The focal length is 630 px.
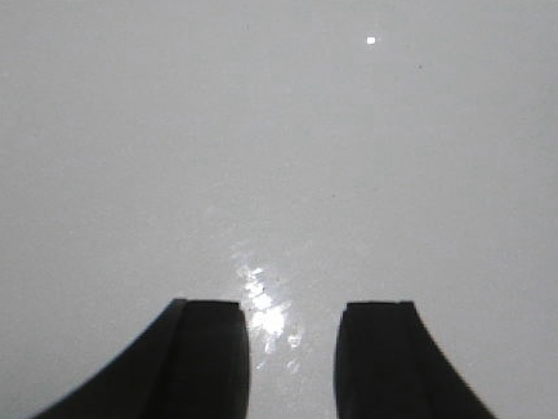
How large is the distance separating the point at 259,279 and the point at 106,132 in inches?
7.97

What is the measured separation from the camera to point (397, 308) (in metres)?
0.11

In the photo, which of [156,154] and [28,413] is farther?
[156,154]

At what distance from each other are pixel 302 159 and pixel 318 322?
144 millimetres

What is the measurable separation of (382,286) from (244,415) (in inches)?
12.38

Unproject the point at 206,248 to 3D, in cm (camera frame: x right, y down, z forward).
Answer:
(-5.1, 2.7, 45.0)

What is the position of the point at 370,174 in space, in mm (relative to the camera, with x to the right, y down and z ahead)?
(70, -26, 478)

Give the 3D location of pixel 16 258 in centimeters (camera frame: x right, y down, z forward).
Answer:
(-18.8, 3.5, 46.0)

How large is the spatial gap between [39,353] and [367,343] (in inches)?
14.13

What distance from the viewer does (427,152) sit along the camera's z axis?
1.595ft

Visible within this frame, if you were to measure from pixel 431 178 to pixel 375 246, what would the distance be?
76 millimetres

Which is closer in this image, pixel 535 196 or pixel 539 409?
pixel 539 409

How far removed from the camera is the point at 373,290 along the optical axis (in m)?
0.41

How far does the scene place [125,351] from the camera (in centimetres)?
9.8

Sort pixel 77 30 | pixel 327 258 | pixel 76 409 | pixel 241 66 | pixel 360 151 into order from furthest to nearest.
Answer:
pixel 77 30 → pixel 241 66 → pixel 360 151 → pixel 327 258 → pixel 76 409

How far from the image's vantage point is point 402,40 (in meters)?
0.57

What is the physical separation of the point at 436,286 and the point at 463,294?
0.02 metres

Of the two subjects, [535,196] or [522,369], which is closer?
[522,369]

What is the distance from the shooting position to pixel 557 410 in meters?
0.36

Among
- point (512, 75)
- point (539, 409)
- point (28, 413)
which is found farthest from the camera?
point (512, 75)

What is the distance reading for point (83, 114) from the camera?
552mm

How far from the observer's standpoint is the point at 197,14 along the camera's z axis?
0.63 metres

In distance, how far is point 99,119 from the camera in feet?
1.79
